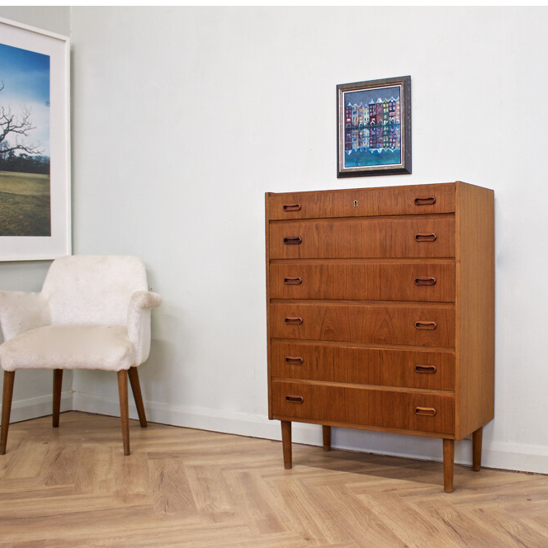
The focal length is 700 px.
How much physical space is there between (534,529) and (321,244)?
1294mm

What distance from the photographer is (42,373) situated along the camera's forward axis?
4119 mm

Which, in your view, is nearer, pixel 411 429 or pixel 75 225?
pixel 411 429

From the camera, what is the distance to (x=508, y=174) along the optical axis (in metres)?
2.93

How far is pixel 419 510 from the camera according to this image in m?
2.49

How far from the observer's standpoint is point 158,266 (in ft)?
12.9

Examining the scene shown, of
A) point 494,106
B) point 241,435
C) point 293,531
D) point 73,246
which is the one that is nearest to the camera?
point 293,531

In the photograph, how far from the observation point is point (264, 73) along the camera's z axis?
11.6 feet

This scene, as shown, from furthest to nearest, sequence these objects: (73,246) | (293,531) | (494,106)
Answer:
1. (73,246)
2. (494,106)
3. (293,531)

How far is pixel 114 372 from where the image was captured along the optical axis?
4.13 meters

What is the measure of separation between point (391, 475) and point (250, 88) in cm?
199

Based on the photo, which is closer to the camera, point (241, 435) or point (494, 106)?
point (494, 106)

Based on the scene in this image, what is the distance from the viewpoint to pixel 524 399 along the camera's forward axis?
2.94 m

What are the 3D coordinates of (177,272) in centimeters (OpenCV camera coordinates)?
(-53, -1, 386)

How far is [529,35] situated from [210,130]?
163 cm

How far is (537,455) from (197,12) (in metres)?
2.73

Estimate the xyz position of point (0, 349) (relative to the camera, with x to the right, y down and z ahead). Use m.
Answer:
(-1.28, 0.35, 3.31)

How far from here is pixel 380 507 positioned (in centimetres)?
253

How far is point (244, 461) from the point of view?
3139 millimetres

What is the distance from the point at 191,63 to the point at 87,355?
1.63m

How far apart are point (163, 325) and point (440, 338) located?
177cm

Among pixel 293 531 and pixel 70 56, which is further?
pixel 70 56

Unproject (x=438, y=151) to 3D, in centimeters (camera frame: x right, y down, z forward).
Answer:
(72, -54, 309)
